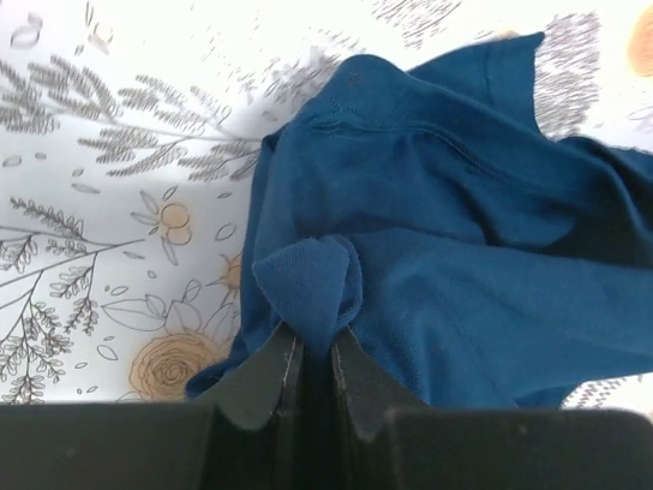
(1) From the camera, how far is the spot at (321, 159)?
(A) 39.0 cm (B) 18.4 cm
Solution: B
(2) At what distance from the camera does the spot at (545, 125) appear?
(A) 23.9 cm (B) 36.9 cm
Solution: A
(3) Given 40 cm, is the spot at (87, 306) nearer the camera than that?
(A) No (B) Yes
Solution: B
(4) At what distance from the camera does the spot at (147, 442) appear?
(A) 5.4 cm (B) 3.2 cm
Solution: B
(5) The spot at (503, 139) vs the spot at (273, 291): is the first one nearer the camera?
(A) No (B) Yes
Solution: A
